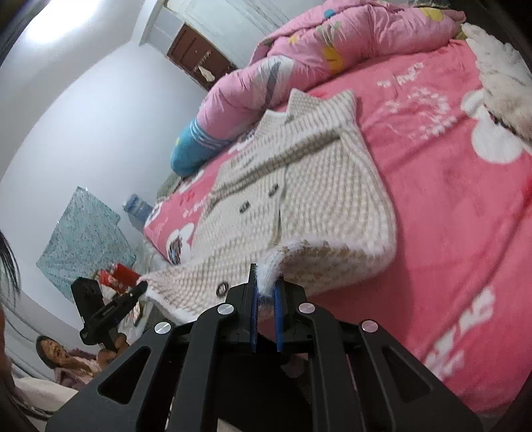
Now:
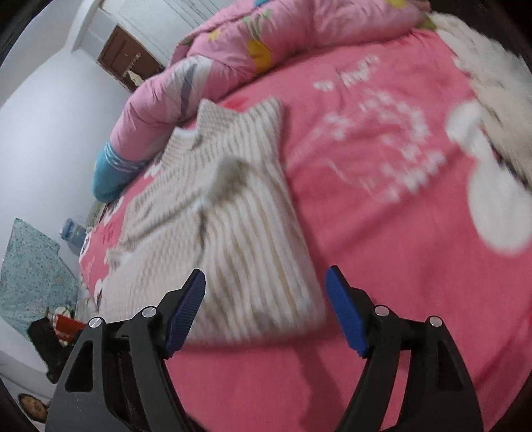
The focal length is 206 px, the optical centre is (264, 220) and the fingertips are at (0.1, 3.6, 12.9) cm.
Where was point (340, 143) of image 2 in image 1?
[395, 115]
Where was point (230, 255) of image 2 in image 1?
[321, 179]
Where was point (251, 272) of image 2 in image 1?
[334, 187]
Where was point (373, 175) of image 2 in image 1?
[414, 131]
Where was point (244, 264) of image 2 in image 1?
[330, 182]
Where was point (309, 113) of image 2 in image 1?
[374, 100]
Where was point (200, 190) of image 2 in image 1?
[297, 144]
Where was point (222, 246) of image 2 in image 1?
[315, 175]
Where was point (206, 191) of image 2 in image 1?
[302, 145]
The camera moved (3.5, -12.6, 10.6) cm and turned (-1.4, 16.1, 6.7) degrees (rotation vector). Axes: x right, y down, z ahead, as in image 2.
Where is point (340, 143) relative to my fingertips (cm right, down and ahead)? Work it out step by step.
Match in image 1: (395, 115)
Lens distortion: too large to triangulate
Estimated depth ≈ 22.2 cm
Right of the camera ≈ 9.1 cm
Down from the camera ≈ -9.1 cm
From the fingertips = (right, down, depth) − fingertips = (9.1, -9.1, 22.2) − (0.1, 3.6, 12.9) = (9.0, -12.7, 9.3) cm
Between the fingers? no
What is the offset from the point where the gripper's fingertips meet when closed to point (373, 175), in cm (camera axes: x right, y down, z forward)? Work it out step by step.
Match in image 1: (414, 131)
Lens distortion: too large to triangulate
Estimated depth ≈ 18.6 cm
Right of the camera ≈ 11.1 cm
Down from the camera ≈ -4.5 cm
From the fingertips = (right, down, depth) − fingertips = (11.1, -4.5, 18.6) − (0.1, 3.6, 12.9) = (11.0, -8.1, 5.7) cm
Between the fingers? no
